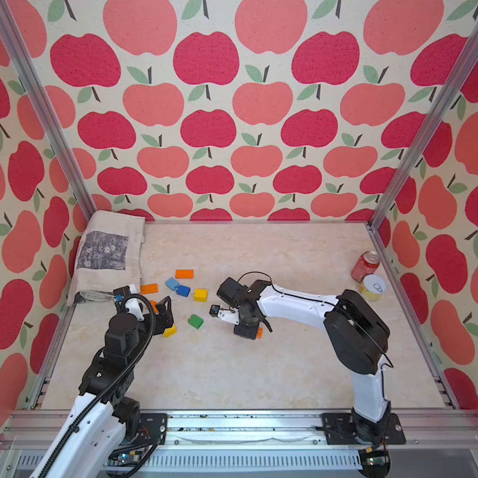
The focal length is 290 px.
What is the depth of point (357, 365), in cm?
51.9
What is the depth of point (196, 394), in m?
0.810
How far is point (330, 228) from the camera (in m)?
1.228
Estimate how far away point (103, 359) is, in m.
0.607
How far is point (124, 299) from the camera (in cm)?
65.5
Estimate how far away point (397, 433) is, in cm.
74.2
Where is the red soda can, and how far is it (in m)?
(367, 263), 0.970 m
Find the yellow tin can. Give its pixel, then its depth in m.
(372, 287), 0.961 m
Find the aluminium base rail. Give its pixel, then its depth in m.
(208, 444), 0.732 m
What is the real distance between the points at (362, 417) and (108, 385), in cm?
54.6
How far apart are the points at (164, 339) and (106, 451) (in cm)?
34.8
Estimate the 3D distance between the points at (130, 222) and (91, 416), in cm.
78.7
